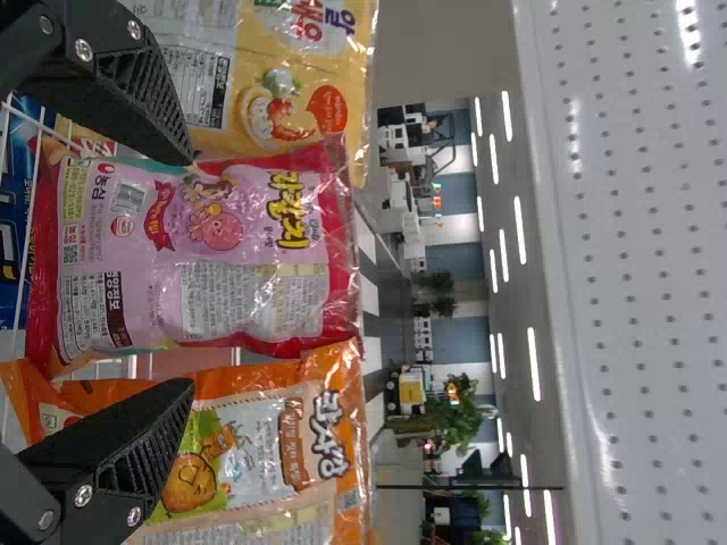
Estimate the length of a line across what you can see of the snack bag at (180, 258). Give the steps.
Actual size ≈ 21.2 cm
Edges: (37, 257), (353, 260)
Size in pixels = √((353 − 37)² + (260 − 257)²) = 316 px
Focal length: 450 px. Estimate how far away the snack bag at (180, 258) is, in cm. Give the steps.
Distance from the camera = focal length × actual size / size in pixels = 450 × 21.2 / 316 = 30.2 cm
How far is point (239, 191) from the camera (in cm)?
31.2
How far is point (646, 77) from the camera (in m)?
0.348
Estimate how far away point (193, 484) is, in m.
0.264
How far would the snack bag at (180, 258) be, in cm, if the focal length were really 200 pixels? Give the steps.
Distance from the camera = focal length × actual size / size in pixels = 200 × 21.2 / 316 = 13.4 cm
